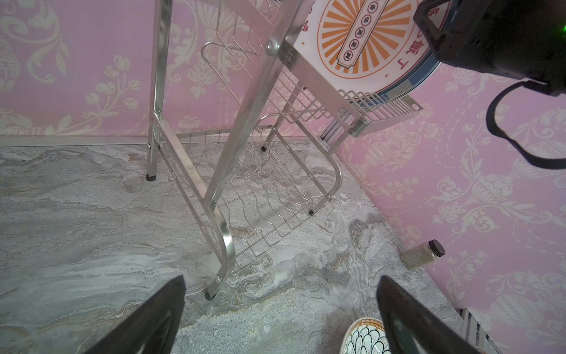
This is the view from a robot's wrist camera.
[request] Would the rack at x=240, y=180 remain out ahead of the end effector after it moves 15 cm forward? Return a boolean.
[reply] True
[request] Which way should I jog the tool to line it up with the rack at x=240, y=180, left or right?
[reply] left
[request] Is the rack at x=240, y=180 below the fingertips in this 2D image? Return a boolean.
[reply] False
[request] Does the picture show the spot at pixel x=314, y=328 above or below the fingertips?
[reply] Below
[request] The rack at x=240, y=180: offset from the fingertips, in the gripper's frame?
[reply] Left 9.3 cm; down 14.4 cm; forward 36.9 cm
